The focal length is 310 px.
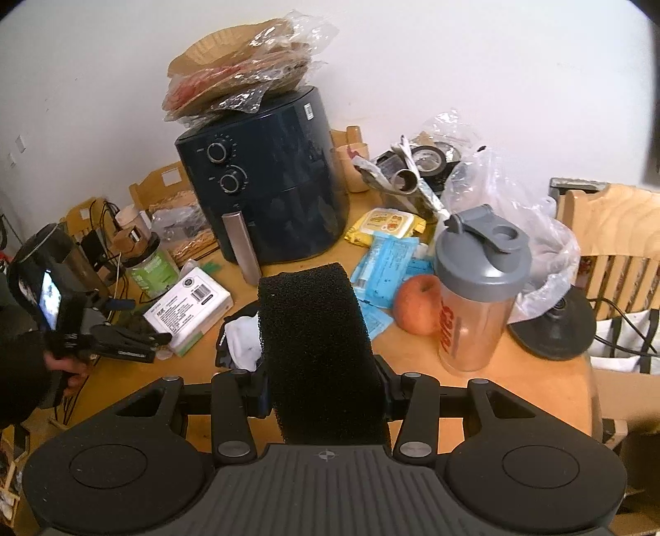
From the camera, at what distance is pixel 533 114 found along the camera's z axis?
545mm

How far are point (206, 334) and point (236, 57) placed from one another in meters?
0.41

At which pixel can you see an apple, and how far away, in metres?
[416,305], 0.355 metres

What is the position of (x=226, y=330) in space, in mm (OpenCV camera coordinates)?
(-133, 60, 399)

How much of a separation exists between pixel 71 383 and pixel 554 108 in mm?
1068

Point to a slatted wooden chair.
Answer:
(618, 231)

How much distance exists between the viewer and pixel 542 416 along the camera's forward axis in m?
0.07

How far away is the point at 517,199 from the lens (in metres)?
0.35

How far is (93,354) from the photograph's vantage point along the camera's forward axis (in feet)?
0.91

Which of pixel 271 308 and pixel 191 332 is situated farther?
pixel 191 332

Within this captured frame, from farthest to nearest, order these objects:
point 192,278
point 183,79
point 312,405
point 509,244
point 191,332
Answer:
point 192,278 > point 191,332 > point 183,79 > point 509,244 > point 312,405

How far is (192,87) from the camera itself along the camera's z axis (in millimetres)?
307

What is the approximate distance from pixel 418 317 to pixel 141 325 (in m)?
0.45

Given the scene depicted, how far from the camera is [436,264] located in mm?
252

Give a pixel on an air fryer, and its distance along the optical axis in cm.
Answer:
(267, 185), 43.5 cm

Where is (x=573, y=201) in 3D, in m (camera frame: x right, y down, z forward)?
(0.339, -0.115, 0.310)

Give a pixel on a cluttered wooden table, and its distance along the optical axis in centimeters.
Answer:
(552,383), 28.1 centimeters

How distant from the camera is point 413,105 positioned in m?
0.62

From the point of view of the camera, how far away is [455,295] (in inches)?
9.53

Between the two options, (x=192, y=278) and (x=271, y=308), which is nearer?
(x=271, y=308)

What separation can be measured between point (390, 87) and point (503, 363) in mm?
619
